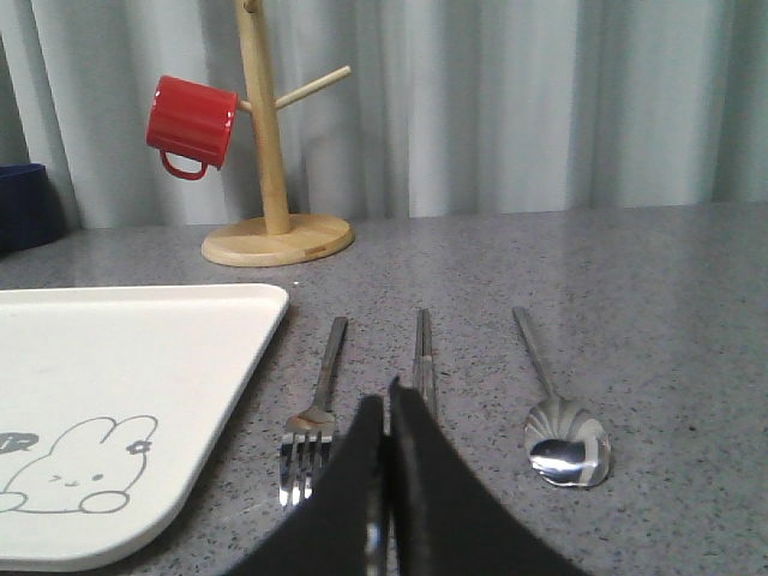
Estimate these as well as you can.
> The spoon is the target. How far do I shift sideways and vertically to align in cm?
7.9cm right / 9.2cm down
> What is the fingertip distance to the tray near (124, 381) in cm?
28.2cm
> how far do I still have to push forward to be even with the spoon
Use cm.
12.3cm
